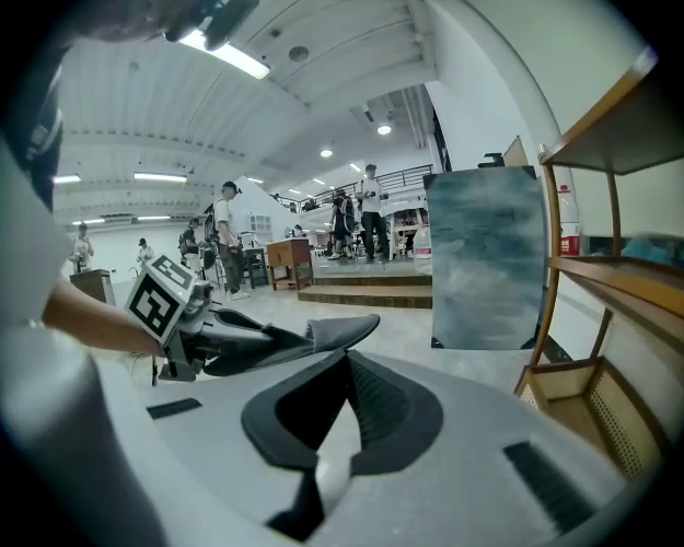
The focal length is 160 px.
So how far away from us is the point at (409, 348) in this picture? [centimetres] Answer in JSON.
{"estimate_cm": 76.4}
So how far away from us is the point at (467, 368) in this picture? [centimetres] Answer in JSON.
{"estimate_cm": 53.0}
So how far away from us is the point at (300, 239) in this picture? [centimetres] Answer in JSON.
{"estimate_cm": 244.2}
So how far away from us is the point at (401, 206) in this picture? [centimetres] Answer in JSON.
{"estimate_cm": 199.6}
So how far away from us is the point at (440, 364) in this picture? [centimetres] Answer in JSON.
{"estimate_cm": 60.1}
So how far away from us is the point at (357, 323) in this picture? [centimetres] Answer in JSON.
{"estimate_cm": 28.6}
